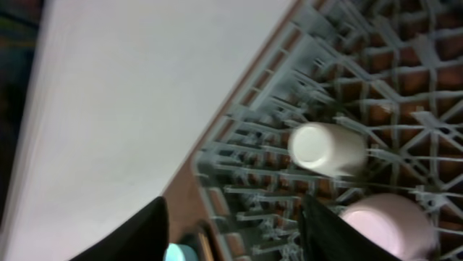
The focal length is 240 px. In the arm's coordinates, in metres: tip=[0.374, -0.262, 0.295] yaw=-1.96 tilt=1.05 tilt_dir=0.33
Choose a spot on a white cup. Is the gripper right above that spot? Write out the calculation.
White cup: at (327, 148)
Spot straight below the gripper: (397, 205)
Offset right in the picture ≈ -0.054 m
Offset up in the picture ≈ 0.064 m
Picture right, in the arm's axes = (cos(yaw), sin(yaw)) = (cos(-1.96), sin(-1.96)) = (-0.379, -0.925)
Picture up, in the arm's axes = (-sin(yaw), cos(yaw)) = (0.925, -0.379)
Move = offset right × picture right + offset up × picture up = -0.054 × (-0.379, -0.925) + 0.064 × (0.925, -0.379) = (0.080, 0.026) m
Target = tip + move = (0.374, -0.262) + (0.080, 0.026) = (0.454, -0.236) m
Length of the move = √(0.080² + 0.026²) = 0.084 m
Lined up (within 0.02 m)? 0.084 ≥ 0.02, so no
